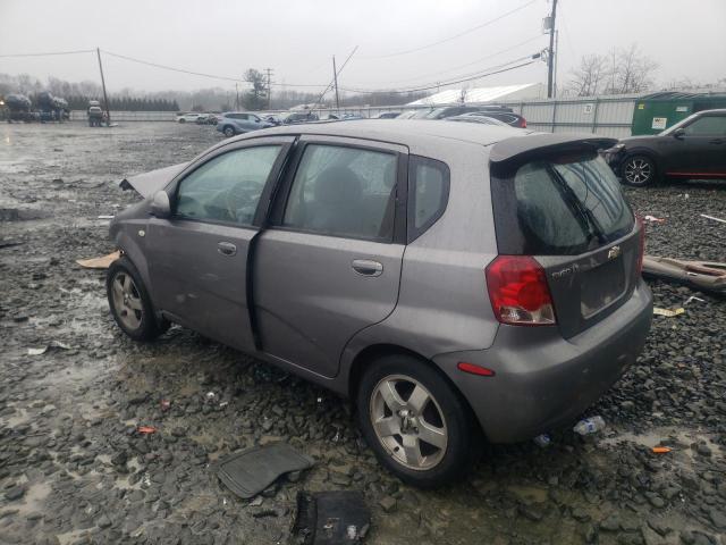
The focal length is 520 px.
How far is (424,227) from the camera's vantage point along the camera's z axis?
2.42m

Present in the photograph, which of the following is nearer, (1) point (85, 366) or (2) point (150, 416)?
(2) point (150, 416)

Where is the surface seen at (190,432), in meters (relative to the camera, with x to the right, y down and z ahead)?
(-1.03, 0.95, 3.13)

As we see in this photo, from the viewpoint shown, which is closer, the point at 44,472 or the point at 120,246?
the point at 44,472

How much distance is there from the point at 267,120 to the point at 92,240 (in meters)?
29.6

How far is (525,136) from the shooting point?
8.41ft

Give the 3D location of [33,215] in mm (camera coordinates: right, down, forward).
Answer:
(-5772, -1003, 9180)

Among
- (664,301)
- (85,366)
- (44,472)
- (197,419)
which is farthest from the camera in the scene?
(664,301)

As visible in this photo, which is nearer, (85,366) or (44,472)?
(44,472)

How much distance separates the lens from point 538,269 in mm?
2201

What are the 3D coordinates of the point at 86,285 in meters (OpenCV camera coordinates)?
(-2.99, 0.14, 5.67)

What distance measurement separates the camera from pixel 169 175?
5215mm

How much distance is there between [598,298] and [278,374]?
7.29 feet

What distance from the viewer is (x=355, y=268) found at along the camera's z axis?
2.58 metres

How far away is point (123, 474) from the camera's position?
2768 mm

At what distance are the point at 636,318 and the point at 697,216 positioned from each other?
686 centimetres

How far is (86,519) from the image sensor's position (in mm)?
2451

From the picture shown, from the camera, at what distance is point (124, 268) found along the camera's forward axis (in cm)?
417

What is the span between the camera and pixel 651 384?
3.50m

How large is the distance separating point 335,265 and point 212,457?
129 cm

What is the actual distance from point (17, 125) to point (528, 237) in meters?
54.3

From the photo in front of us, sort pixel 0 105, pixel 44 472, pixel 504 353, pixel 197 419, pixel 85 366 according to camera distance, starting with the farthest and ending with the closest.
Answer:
pixel 0 105 > pixel 85 366 > pixel 197 419 > pixel 44 472 > pixel 504 353

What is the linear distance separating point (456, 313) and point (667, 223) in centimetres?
705
